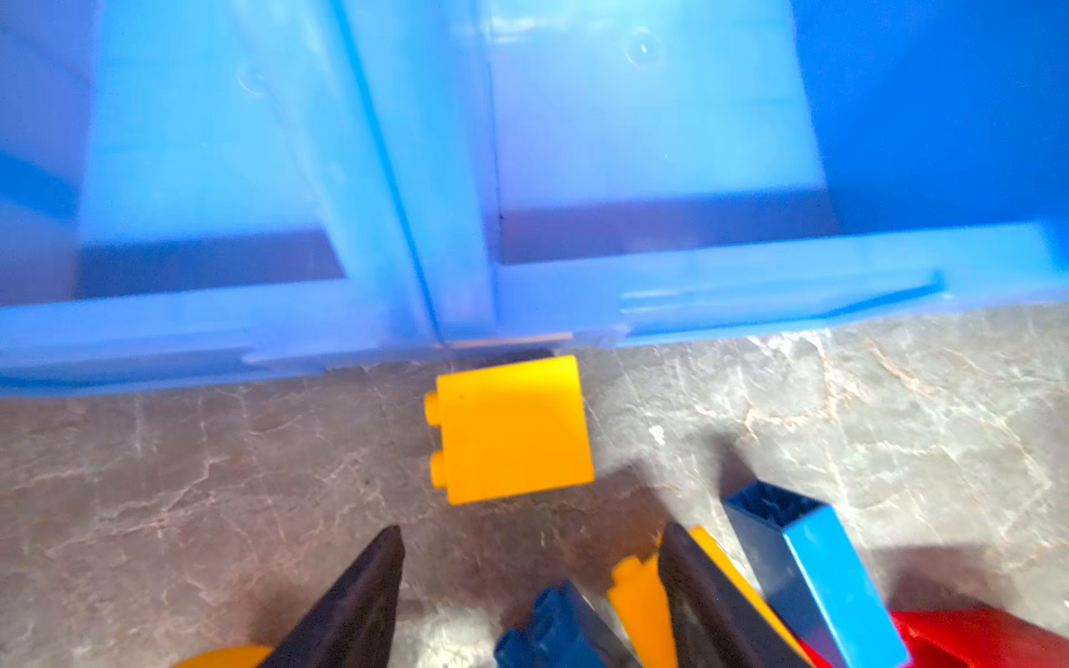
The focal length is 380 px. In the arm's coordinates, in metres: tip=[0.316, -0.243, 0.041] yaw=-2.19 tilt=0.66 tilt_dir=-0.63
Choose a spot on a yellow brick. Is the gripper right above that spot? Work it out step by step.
Yellow brick: pixel (513, 427)
Where the gripper would land: (525, 513)
Gap right in the picture ≈ -0.004 m
Gap up in the picture ≈ 0.028 m
Picture right, in the arm's axes = (cos(yaw), sin(yaw)) = (cos(-2.19), sin(-2.19)) = (-0.580, -0.814)
Picture up, in the arm's axes = (-sin(yaw), cos(yaw)) = (0.814, -0.580)
Move = gap right × picture right + gap up × picture up = -0.004 × (-0.580, -0.814) + 0.028 × (0.814, -0.580) = (0.025, -0.013) m
New position = tip + move = (0.316, -0.243) + (0.025, -0.013) = (0.341, -0.256) m
Length of the move = √(0.025² + (-0.013)²) = 0.028 m
Lined up (within 0.02 m)? 0.028 ≥ 0.02, so no
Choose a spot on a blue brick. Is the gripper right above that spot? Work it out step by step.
Blue brick: pixel (811, 566)
Where the gripper would land: (525, 513)
Gap right in the picture ≈ 0.074 m
Gap up in the picture ≈ -0.006 m
Picture right, in the arm's axes = (cos(yaw), sin(yaw)) = (cos(-2.19), sin(-2.19)) = (-0.580, -0.814)
Picture up, in the arm's axes = (-sin(yaw), cos(yaw)) = (0.814, -0.580)
Move = gap right × picture right + gap up × picture up = 0.074 × (-0.580, -0.814) + (-0.006) × (0.814, -0.580) = (-0.048, -0.057) m
New position = tip + move = (0.316, -0.243) + (-0.048, -0.057) = (0.268, -0.300) m
Length of the move = √((-0.048)² + (-0.057)²) = 0.075 m
Lined up (within 0.02 m)? 0.075 ≥ 0.02, so no
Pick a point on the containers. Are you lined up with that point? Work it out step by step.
Containers: pixel (753, 290)
Where the gripper would land: (525, 513)
Gap right in the picture ≈ 0.050 m
Gap up in the picture ≈ 0.056 m
Picture right, in the arm's axes = (cos(yaw), sin(yaw)) = (cos(-2.19), sin(-2.19)) = (-0.580, -0.814)
Picture up, in the arm's axes = (-sin(yaw), cos(yaw)) = (0.814, -0.580)
Move = gap right × picture right + gap up × picture up = 0.050 × (-0.580, -0.814) + 0.056 × (0.814, -0.580) = (0.017, -0.073) m
New position = tip + move = (0.316, -0.243) + (0.017, -0.073) = (0.333, -0.316) m
Length of the move = √(0.017² + (-0.073)²) = 0.075 m
Lined up (within 0.02 m)? 0.075 ≥ 0.02, so no
